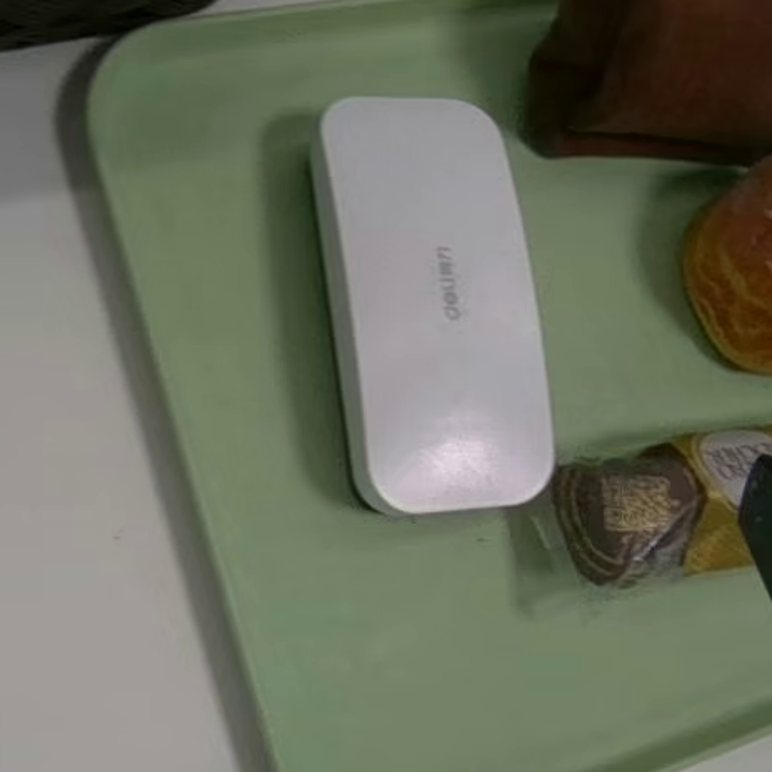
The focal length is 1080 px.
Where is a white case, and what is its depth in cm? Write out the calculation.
Pixel: (416, 190)
Edge pixels: (406, 98), (461, 508)
Size in the image = √((461 - 406)² + (508 - 98)²) = 414 px
Actual size ≈ 13.0 cm
Depth = focal length · actual size / size in the image = 1080 · 13.0 / 414 = 33.9 cm
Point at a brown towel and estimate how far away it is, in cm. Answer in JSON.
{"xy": [727, 54], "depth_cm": 32.6}
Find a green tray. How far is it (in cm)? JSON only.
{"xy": [482, 696], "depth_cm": 33.2}
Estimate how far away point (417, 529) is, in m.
0.336
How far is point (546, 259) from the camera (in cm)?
36.6
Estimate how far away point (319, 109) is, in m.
0.354
